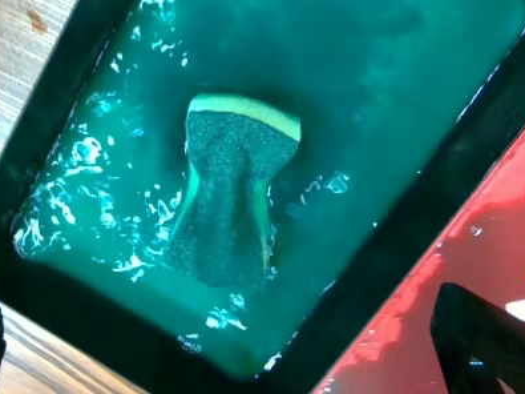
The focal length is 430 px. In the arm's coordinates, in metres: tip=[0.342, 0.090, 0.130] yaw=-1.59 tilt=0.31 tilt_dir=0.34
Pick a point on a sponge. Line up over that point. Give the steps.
Sponge: at (242, 135)
Spot straight below the gripper: (243, 186)
Error right in the image ≈ -0.001 m
Error up in the image ≈ 0.025 m
Image right, in the arm's axes = (cos(yaw), sin(yaw)) = (cos(-1.59), sin(-1.59)) = (-0.019, -1.000)
Image up, in the arm's axes = (-sin(yaw), cos(yaw)) = (1.000, -0.019)
Move = error right × image right + error up × image up = -0.001 × (-0.019, -1.000) + 0.025 × (1.000, -0.019) = (0.025, 0.001) m
Goal = tip + move = (0.342, 0.090) + (0.025, 0.001) = (0.367, 0.091) m
Length of the move = √(0.025² + 0.001²) = 0.025 m
Already lined up (within 0.02 m)? 0.025 ≥ 0.02, so no
